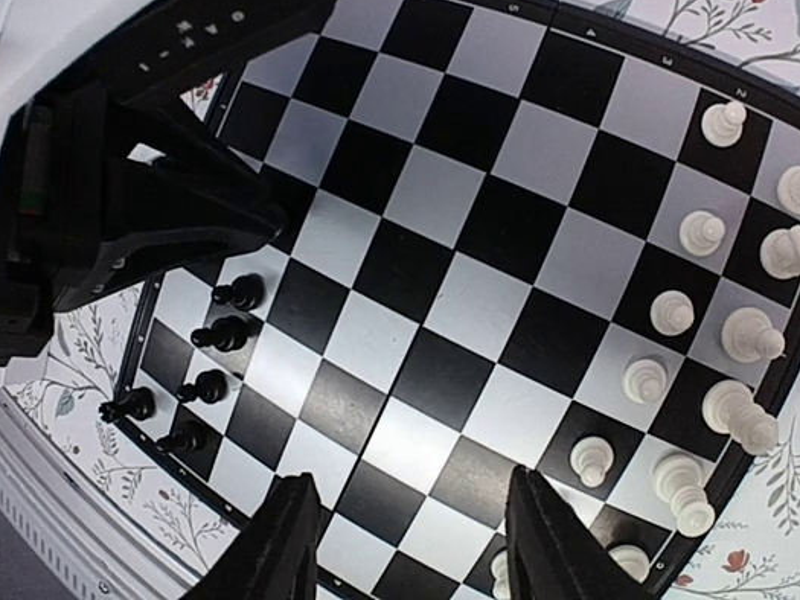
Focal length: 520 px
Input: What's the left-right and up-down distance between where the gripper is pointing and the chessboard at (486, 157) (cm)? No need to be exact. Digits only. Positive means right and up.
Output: [+3, +3]
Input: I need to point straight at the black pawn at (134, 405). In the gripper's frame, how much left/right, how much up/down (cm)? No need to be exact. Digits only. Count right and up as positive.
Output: [-14, -9]
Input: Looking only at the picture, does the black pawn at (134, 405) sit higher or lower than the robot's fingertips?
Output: higher
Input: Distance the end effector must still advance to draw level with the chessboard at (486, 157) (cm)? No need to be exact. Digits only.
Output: 12
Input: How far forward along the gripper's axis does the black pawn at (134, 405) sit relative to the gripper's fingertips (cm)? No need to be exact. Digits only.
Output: 11
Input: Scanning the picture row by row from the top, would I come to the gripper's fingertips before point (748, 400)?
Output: no
